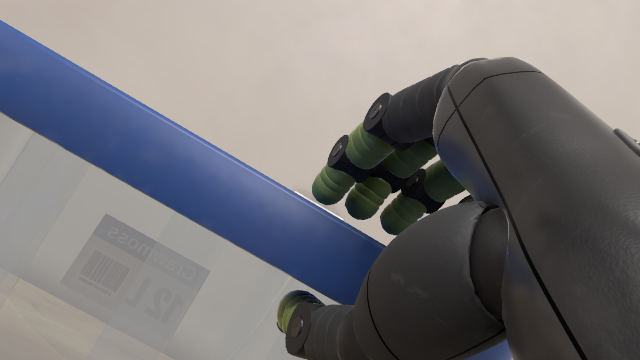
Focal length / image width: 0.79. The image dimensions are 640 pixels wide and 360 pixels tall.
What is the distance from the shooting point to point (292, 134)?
0.738 m

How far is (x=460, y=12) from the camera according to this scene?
2.653 feet

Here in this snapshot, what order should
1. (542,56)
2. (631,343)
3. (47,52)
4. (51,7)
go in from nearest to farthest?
1. (631,343)
2. (47,52)
3. (51,7)
4. (542,56)

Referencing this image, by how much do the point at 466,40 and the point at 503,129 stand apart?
755 mm

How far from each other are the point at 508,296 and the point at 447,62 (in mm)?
757

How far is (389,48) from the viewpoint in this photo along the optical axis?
2.559 feet

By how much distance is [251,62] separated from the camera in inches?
29.05

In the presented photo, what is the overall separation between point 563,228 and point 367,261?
91 millimetres

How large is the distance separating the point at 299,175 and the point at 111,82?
288 millimetres

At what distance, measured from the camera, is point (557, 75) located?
83.0 centimetres

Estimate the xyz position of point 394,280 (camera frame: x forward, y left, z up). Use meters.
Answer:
(0.106, -0.015, -0.021)

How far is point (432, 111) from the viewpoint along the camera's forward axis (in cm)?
14.9

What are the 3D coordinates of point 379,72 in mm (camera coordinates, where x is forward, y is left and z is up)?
(773, -90, 163)

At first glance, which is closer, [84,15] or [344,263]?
[344,263]

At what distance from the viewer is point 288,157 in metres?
0.734

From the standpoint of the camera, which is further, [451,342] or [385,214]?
[385,214]

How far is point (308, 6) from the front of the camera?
763 mm

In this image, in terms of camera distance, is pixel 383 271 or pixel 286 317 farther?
pixel 286 317

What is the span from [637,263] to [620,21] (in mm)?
960

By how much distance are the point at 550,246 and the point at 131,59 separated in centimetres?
71.6

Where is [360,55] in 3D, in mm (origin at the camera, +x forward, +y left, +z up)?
(770, -61, 188)

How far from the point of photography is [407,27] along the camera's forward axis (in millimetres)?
789

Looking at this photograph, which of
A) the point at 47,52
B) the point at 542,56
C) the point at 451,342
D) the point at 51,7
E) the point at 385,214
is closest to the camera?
the point at 451,342
